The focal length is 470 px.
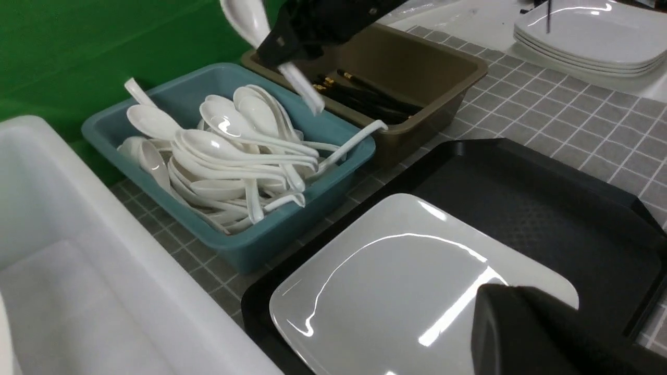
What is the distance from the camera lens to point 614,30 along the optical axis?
2.963 feet

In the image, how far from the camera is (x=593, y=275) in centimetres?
50.3

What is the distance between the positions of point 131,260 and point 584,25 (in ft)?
3.028

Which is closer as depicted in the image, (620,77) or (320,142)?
(320,142)

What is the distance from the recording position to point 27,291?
0.504 metres

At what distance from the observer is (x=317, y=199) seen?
1.684 feet

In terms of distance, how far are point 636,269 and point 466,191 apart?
201 mm

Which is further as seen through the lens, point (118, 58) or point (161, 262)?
point (118, 58)

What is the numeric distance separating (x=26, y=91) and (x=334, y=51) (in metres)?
0.471

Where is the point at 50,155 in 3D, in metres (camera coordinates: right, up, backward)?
(-0.268, 0.036, -0.445)

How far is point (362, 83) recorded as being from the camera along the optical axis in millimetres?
800

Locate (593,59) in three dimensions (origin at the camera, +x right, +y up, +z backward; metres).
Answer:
(0.422, 0.220, -0.774)

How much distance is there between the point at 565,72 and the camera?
2.678ft

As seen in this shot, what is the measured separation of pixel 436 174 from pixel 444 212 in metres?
0.097

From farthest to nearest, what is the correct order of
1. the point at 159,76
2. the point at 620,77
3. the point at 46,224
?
1. the point at 620,77
2. the point at 159,76
3. the point at 46,224

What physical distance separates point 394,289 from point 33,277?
39.3cm

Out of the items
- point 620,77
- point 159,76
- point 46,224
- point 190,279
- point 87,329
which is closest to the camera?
point 190,279

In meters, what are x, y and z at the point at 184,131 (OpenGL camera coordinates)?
(-0.175, 0.072, -0.547)

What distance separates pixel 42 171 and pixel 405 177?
0.411 meters

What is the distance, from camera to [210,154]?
0.538 meters

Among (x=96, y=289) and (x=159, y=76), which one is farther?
(x=159, y=76)

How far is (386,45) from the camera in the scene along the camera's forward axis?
0.760 metres

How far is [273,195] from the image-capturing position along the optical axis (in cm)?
54.5
